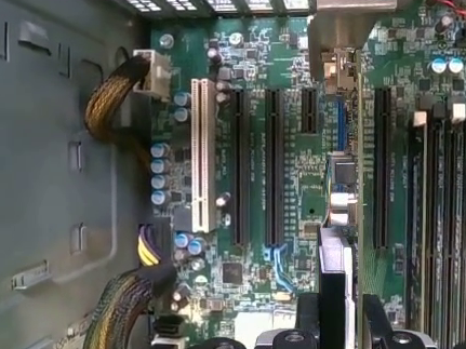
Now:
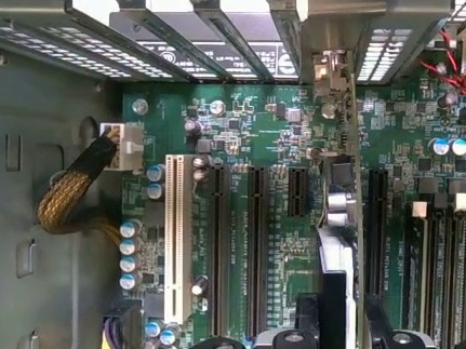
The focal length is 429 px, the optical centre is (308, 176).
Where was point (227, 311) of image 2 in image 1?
[248, 225]
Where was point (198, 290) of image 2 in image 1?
[222, 201]
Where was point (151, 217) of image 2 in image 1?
[178, 140]
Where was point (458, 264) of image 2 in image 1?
[458, 175]
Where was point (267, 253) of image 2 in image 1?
[283, 170]
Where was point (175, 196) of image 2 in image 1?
[200, 116]
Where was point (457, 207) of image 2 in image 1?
[455, 117]
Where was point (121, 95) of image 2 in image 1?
[149, 31]
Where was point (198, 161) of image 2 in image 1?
[220, 85]
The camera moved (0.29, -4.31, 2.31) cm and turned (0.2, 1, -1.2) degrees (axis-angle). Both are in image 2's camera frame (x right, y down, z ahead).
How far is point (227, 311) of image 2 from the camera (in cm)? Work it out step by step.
In image 1: (248, 225)
Lens distortion: small
Corrected for the turn = (248, 225) rotated by (-0.2, -1, 1.2) degrees = (239, 225)
Parallax in y = 225 − 311 = -86 px
Pixels from centre = 225 − 176 = 49 px
Depth = (focal length × move down − pixels from centre × move ahead) ÷ parallax = (429 × (-4.31) − 49 × 2.31) ÷ (-86) = (-1848.99 − 113.19) ÷ (-86) = -1962.18 ÷ (-86) = 22.8 cm
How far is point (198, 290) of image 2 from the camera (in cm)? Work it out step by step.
In image 1: (222, 201)
Lens distortion: small
Corrected for the turn = (222, 201) rotated by (-0.2, -1, 1.2) degrees = (214, 201)
Parallax in y = 201 − 290 = -89 px
Pixels from centre = 201 − 176 = 25 px
Depth = (focal length × move down − pixels from centre × move ahead) ÷ parallax = (429 × (-4.31) − 25 × 2.31) ÷ (-89) = (-1848.99 − 57.75) ÷ (-89) = -1906.74 ÷ (-89) = 21.4 cm
